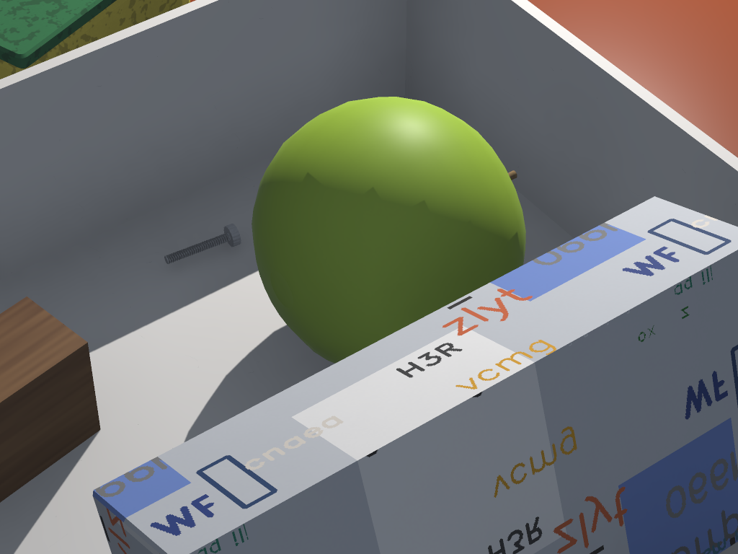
How far does the camera sit from the bolt at (227, 236), in millimetres?
=> Approx. 595 millimetres.
What is the depth value of the surface at (498, 185), in millimetres?
=> Approx. 519 millimetres.
How far back from the lens is the surface at (207, 29), in millimetres?
=> Approx. 578 millimetres.
